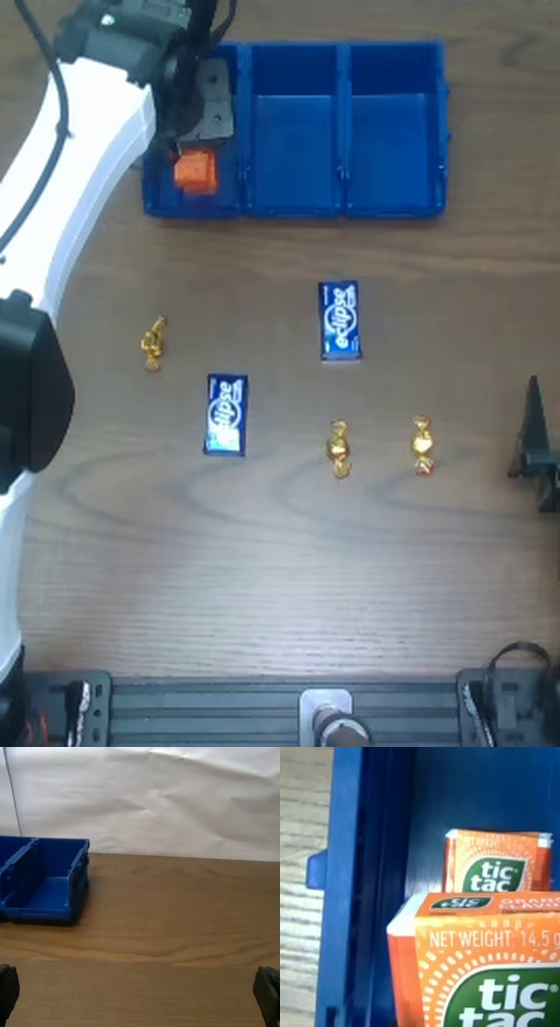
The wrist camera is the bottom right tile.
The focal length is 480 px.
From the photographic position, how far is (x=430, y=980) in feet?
0.26

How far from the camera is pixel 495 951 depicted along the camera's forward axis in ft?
0.25

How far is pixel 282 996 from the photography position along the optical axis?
0.21m

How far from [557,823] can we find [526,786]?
2.0cm

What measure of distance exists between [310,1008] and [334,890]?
10.5 centimetres

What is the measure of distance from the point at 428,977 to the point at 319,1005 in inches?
2.22

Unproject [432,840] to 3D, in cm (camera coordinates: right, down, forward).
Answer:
(0.6, -1.9, 19.8)

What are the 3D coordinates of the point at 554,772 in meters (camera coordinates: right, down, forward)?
(0.055, -0.047, 0.190)

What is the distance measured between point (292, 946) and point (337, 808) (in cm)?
10.5

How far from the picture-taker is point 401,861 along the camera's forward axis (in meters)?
0.18

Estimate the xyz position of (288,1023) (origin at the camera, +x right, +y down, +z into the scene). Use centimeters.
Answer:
(-5.4, 5.7, 21.3)

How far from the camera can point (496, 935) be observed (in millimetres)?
75

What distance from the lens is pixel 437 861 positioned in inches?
7.80

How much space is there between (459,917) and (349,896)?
52 millimetres

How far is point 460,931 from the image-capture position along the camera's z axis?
0.249ft

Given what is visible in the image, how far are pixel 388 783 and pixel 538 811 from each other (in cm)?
7.1

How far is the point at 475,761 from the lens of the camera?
0.634 ft

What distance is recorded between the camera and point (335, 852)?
12.2cm
